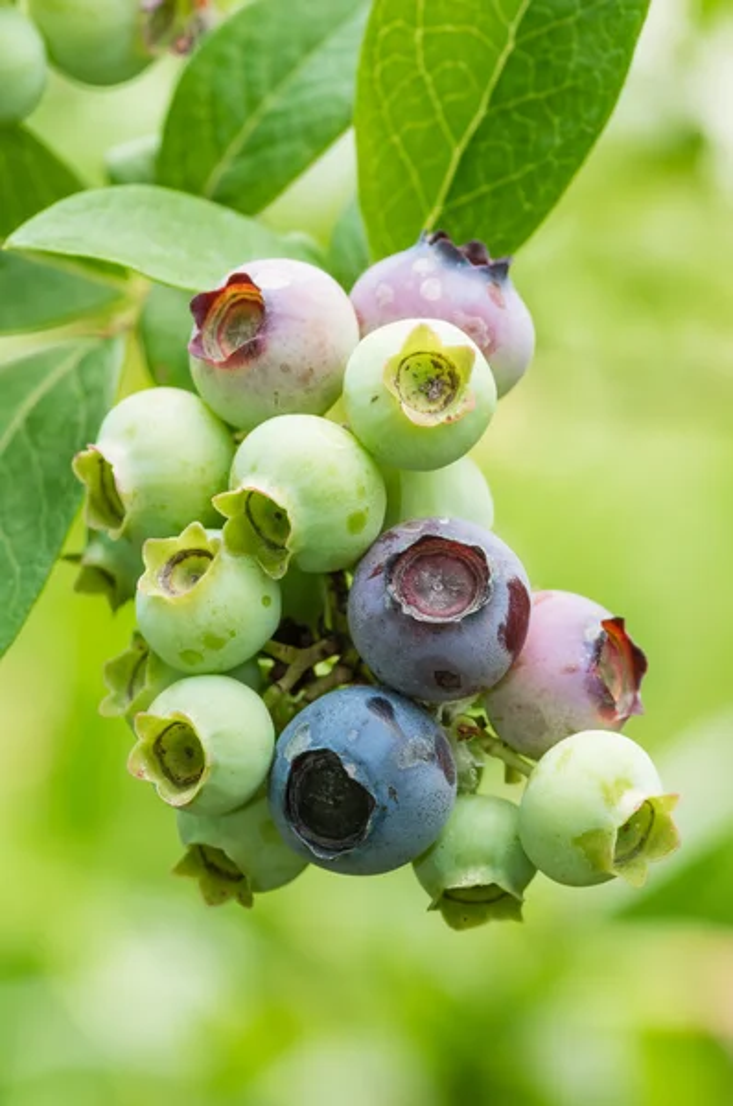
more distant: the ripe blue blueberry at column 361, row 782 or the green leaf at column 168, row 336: the green leaf
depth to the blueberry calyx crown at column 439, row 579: 7.5 in
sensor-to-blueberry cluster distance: 7.5 in
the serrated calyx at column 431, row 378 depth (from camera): 7.6 in
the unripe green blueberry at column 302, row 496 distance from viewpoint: 7.5 in
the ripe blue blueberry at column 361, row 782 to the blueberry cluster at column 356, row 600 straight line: 0.6 in
